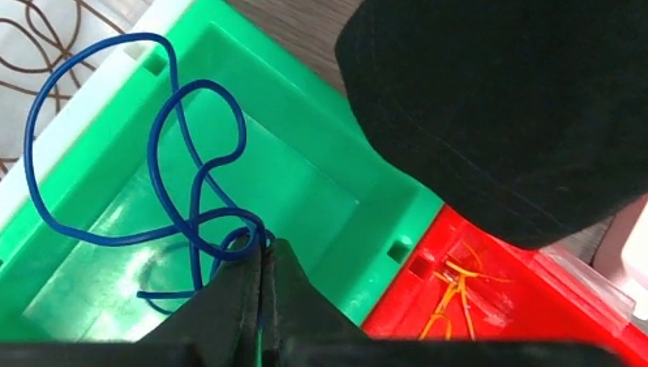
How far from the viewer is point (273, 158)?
28.0 cm

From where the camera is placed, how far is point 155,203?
265 millimetres

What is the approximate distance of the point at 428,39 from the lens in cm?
10.7

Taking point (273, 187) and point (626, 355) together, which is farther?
point (273, 187)

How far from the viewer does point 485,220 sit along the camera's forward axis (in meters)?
0.15

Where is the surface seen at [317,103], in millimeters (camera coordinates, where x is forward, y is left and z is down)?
(209, 3, -29)

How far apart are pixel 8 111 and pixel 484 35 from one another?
0.765 feet

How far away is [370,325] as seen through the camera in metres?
0.21

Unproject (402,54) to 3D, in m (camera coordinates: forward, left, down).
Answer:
(0.115, -0.015, -0.026)

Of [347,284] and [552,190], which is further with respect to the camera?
[347,284]

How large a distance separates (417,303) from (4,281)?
0.615ft

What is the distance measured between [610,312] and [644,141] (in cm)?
15.0

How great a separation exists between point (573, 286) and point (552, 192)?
0.372 ft

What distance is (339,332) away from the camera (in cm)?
8.5

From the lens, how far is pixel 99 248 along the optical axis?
25.6 centimetres

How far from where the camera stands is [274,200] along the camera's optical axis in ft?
0.92

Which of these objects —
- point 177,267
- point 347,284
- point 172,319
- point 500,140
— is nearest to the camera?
point 172,319

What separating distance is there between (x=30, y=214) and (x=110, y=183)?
50 mm

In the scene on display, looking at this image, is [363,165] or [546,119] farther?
[363,165]

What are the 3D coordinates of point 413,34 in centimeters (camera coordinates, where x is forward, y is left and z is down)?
(11.0, -1.7, -2.8)

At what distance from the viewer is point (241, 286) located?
103 mm

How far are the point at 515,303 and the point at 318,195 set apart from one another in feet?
0.34

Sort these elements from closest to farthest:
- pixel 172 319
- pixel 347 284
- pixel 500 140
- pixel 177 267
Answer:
pixel 172 319 < pixel 500 140 < pixel 347 284 < pixel 177 267
